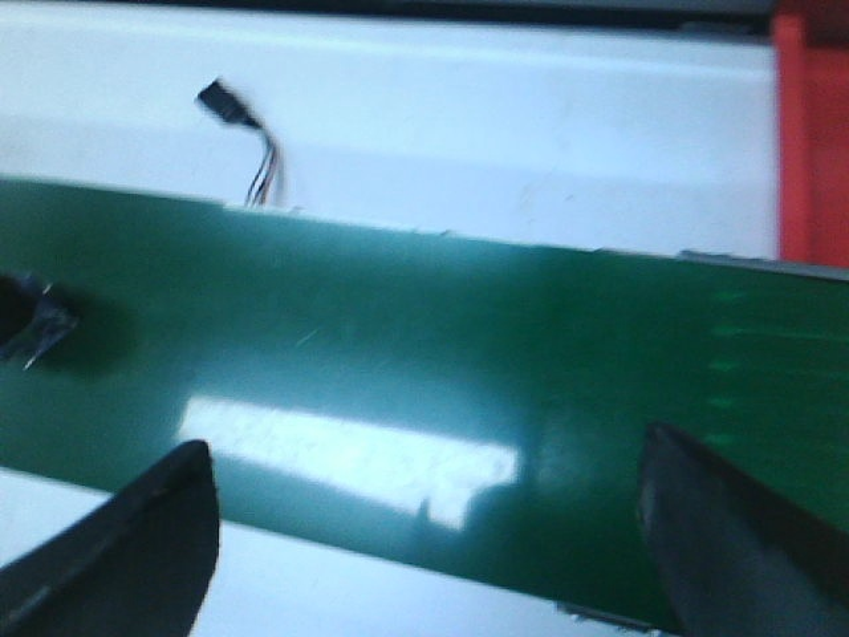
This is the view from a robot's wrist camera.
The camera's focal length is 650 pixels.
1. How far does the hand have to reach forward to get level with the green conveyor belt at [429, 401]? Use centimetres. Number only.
14.5
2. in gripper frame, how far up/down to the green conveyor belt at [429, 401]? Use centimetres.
down by 6.4
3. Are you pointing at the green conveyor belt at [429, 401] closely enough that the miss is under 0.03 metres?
No
